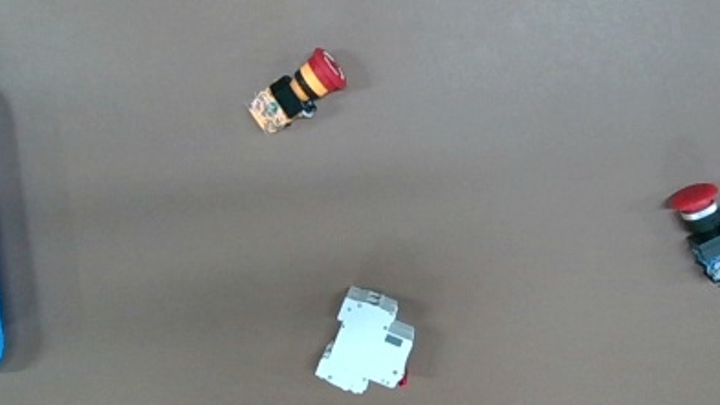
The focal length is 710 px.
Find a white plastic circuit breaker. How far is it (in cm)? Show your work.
Position in the image: (372, 345)
Edge pixels: (353, 391), (390, 297)
Span in pixels = √((390 − 353)² + (391 − 297)²) = 101 px
True span ≈ 8.3 cm
Distance from the camera = focal length × true span / span in pixels = 710 × 8.3 / 101 = 58.3 cm
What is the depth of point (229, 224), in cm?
61.4
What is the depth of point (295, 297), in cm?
61.9
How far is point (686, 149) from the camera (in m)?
0.585
